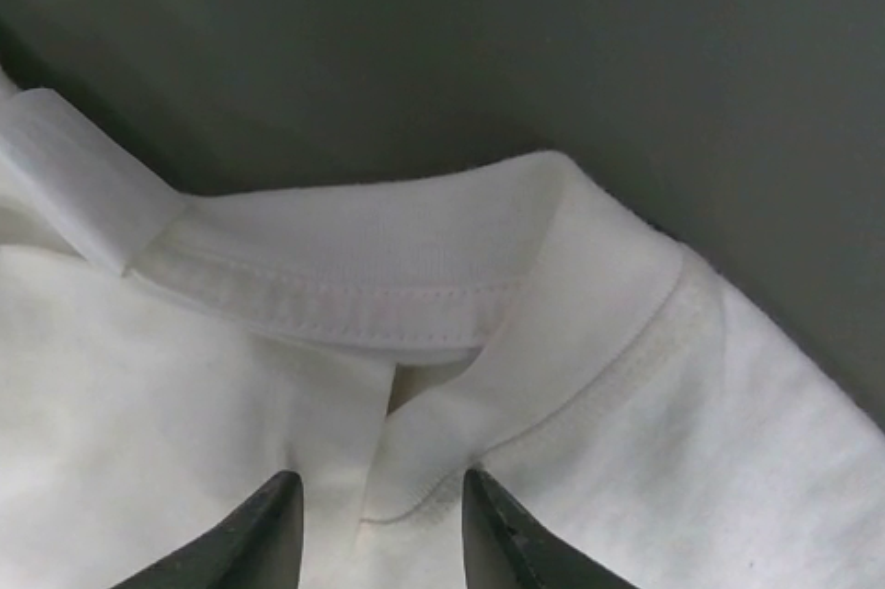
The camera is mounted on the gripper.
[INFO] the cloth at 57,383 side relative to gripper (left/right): Left
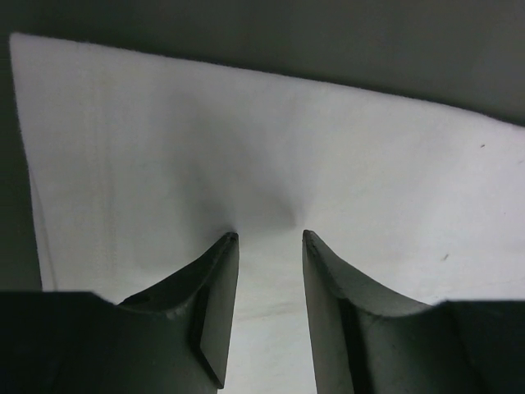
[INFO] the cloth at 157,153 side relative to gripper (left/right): Left
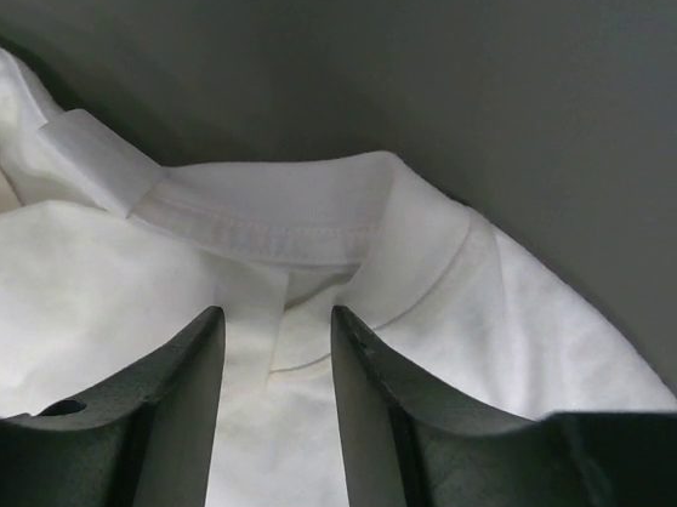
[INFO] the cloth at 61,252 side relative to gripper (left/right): Left
